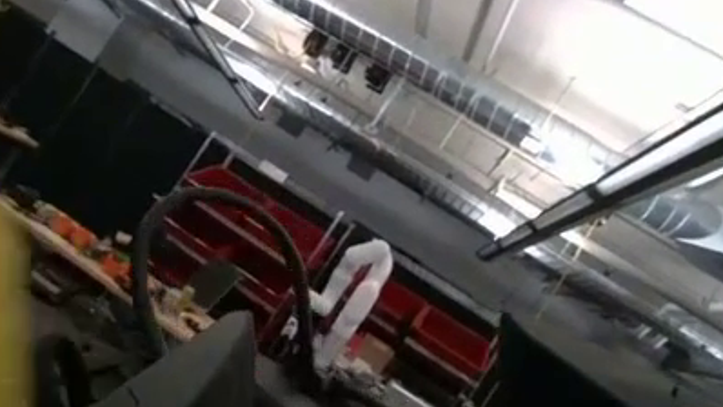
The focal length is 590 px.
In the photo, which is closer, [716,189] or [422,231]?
[716,189]

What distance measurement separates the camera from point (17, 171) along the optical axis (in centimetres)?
380.7

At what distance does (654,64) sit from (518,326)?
3540mm

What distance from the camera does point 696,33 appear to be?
2899mm

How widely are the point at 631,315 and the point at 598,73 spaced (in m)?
2.52

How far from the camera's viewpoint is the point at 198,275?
3.42 metres

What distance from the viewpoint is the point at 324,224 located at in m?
4.57

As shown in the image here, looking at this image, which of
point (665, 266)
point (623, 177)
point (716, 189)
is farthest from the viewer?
point (665, 266)

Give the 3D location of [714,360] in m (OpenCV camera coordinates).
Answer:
(2.935, 1.315, 4.984)

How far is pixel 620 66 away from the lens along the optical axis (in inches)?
133.33

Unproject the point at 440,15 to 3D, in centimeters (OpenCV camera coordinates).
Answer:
(49.8, -120.2, 388.9)

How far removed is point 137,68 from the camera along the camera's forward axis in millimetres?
4894

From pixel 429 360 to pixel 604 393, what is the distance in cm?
413.2

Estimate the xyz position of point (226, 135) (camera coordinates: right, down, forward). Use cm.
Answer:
(-113.8, -56.4, 489.4)

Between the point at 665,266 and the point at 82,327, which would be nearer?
the point at 82,327

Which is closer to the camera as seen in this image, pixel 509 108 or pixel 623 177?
pixel 623 177

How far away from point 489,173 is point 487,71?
1.07 meters

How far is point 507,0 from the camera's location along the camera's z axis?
11.269ft

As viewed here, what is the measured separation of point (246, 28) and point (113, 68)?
3.798ft

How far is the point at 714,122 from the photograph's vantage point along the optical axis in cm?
230.4

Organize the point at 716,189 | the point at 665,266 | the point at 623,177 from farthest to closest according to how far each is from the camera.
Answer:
the point at 665,266 → the point at 716,189 → the point at 623,177

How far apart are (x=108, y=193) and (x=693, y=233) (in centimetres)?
401.2

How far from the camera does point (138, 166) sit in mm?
4472
